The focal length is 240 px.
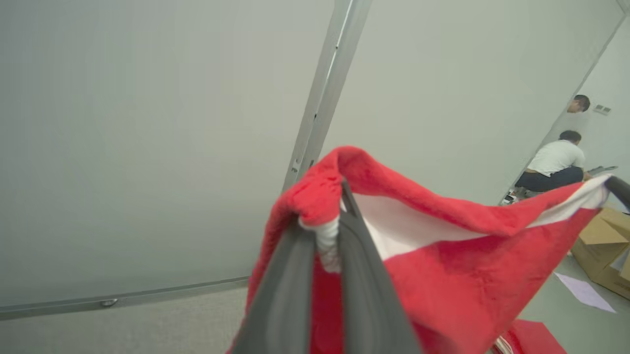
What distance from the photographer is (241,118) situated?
1.573 feet

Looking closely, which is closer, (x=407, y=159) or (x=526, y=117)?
(x=407, y=159)

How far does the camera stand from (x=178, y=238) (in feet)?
1.780

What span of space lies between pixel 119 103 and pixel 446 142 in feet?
2.740

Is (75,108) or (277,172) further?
(277,172)

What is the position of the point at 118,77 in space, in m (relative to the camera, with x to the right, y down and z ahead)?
(-0.317, -0.144, 0.370)

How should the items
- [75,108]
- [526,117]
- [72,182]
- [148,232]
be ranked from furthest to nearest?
[526,117], [148,232], [72,182], [75,108]

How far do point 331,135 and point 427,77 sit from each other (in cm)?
30.0

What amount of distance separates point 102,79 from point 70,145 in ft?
0.423

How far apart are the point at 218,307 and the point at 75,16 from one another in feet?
1.627

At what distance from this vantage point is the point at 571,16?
2.175ft

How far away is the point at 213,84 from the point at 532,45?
943 mm

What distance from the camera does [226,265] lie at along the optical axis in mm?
635

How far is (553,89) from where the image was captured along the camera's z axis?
2.853 ft

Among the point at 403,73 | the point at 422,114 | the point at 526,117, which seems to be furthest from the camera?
the point at 526,117

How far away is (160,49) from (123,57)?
5.6 cm

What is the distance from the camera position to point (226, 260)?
62.6cm

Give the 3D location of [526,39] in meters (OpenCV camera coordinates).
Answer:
(0.642, -0.392, 0.701)

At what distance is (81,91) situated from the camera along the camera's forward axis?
359mm

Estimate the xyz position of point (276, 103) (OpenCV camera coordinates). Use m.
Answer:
(-0.081, -0.134, 0.495)

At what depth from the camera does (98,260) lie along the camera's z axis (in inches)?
19.20

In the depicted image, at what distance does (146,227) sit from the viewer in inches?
19.70

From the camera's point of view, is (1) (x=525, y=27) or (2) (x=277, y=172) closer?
(2) (x=277, y=172)
